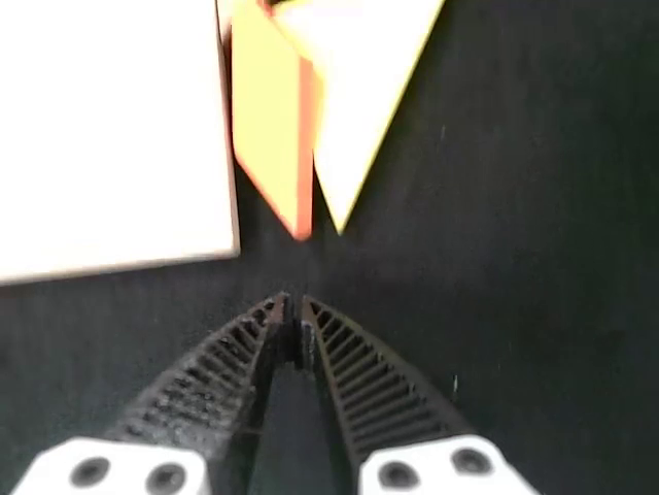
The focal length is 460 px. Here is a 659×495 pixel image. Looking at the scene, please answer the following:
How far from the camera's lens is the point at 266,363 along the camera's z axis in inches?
4.30

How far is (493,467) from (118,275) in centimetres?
11.9

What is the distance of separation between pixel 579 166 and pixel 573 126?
0.013 meters

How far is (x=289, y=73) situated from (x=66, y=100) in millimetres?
76

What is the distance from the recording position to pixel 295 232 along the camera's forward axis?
5.63 inches

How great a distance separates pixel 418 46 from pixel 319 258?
74 mm

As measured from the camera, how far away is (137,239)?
143 millimetres

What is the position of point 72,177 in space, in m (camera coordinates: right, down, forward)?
(-0.084, -0.022, 0.147)

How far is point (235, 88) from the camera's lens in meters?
0.148

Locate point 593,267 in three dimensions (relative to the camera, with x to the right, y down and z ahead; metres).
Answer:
(0.081, 0.006, 0.148)

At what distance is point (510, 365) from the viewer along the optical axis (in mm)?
146

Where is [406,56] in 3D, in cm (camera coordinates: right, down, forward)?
(2.1, -6.1, 14.8)

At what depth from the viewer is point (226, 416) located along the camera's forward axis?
0.087m

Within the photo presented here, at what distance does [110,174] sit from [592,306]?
0.517 ft

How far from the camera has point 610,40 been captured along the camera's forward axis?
151mm

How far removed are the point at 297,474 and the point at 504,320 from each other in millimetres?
79

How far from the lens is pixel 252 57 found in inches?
5.58

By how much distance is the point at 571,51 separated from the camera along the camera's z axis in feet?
0.500
